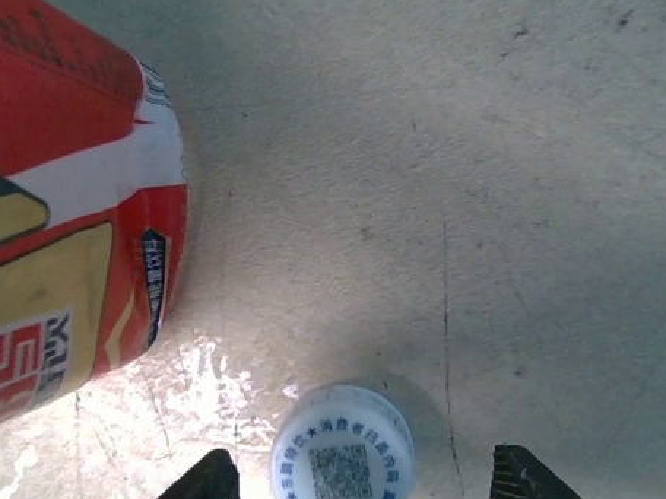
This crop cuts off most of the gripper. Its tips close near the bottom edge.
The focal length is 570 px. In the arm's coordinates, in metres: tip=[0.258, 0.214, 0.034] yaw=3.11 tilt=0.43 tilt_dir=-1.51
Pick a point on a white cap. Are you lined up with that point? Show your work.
White cap: at (343, 457)
Where the gripper would land: (369, 454)
Offset right in the image ≈ -0.004 m
Offset up in the image ≈ -0.001 m
Image right, in the arm's axes = (cos(yaw), sin(yaw)) = (cos(3.11), sin(3.11)) = (-1.000, 0.032)
Image up, in the arm's axes = (-sin(yaw), cos(yaw)) = (-0.032, -1.000)
Move = offset right · image right + offset up · image up = -0.004 · (-1.000, 0.032) + (-0.001) · (-0.032, -1.000) = (0.004, 0.001) m
New position = tip + move = (0.258, 0.214) + (0.004, 0.001) = (0.262, 0.215) m
Length of the move = √(0.004² + 0.001²) = 0.004 m
Lined up (within 0.02 m)? 0.004 < 0.02, so yes
